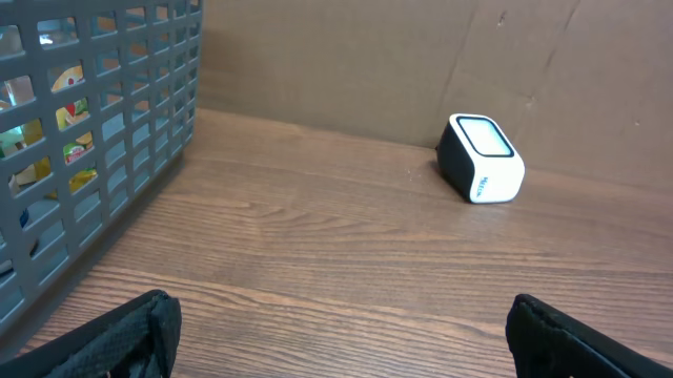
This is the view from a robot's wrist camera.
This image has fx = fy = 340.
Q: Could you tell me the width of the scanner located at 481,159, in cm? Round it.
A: About 11 cm.
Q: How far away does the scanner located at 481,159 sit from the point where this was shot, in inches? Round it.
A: 18 in from the camera.
